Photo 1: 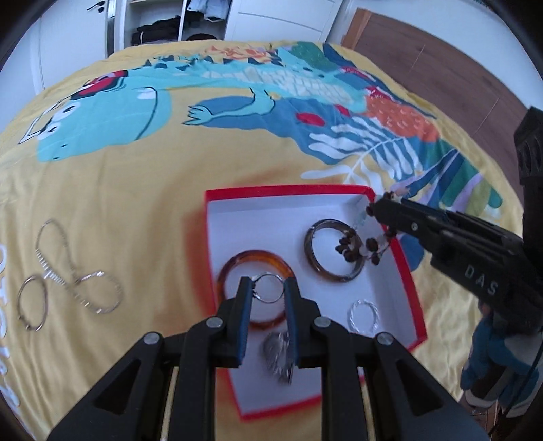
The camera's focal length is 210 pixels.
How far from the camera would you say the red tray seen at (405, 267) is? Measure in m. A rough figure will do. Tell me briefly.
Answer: It's about 0.20 meters away.
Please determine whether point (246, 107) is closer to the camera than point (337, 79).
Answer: Yep.
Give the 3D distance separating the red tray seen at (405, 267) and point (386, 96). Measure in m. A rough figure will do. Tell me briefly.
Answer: Best guess: 0.65 meters.
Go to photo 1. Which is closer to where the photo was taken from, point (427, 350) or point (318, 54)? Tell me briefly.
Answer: It looks like point (427, 350) is nearer.
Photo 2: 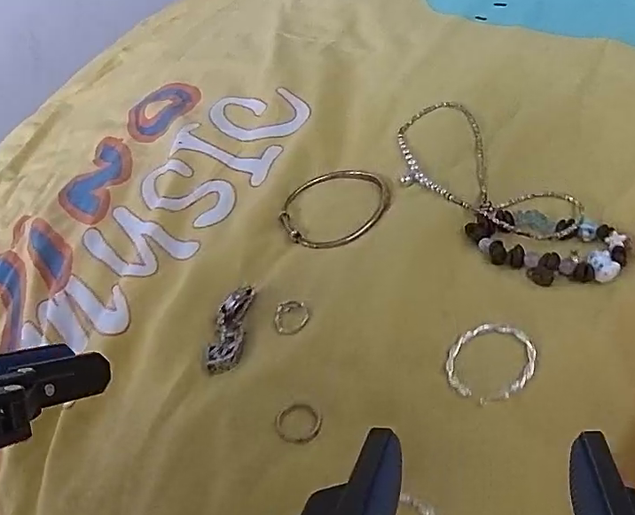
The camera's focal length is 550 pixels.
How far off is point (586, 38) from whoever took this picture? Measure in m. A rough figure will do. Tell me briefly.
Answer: Depth: 0.37 meters.
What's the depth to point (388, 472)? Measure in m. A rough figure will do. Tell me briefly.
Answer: Estimated at 0.10 meters.
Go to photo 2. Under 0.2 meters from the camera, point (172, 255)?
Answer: Nope.
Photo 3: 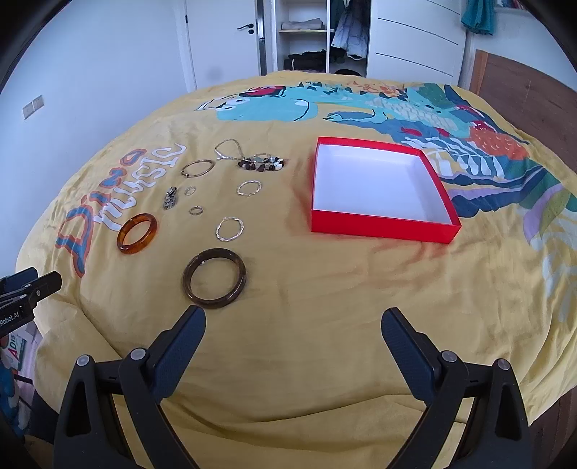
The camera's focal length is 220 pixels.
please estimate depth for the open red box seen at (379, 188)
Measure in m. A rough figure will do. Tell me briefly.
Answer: About 0.33 meters.
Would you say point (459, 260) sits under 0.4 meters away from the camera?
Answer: Yep.
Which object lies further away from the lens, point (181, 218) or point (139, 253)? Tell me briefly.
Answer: It would be point (181, 218).
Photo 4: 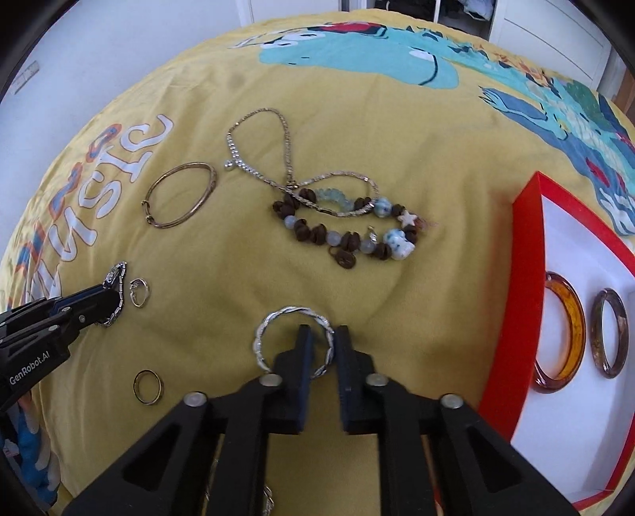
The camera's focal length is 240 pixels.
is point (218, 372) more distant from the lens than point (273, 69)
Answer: Nope.
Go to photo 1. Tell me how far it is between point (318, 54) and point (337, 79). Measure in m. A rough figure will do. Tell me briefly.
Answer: It comes to 0.25 meters.
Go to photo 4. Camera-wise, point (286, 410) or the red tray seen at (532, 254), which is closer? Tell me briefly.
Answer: point (286, 410)
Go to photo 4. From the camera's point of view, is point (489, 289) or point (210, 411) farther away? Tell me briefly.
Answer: Point (489, 289) is the farther one.
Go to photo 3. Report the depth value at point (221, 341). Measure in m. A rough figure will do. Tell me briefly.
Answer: It's roughly 0.20 meters from the lens.
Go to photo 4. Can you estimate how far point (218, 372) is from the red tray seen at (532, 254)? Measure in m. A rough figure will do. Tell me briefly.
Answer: That's roughly 0.17 meters.
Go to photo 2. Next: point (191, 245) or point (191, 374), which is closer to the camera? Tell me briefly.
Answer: Point (191, 374), it seems.
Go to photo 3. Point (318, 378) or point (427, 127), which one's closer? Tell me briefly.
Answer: Point (318, 378).
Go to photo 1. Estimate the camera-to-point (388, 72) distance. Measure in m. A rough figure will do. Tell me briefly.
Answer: Close to 0.74 meters.
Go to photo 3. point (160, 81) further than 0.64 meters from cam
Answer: Yep.
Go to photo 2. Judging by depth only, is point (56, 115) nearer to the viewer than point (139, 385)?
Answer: Nope.
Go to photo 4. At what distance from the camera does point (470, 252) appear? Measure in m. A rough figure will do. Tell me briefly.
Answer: I'd estimate 0.12 meters.
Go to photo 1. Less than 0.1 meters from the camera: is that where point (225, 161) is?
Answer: Nope.
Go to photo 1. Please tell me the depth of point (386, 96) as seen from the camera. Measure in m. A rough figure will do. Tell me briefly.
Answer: Roughly 0.52 meters from the viewpoint.
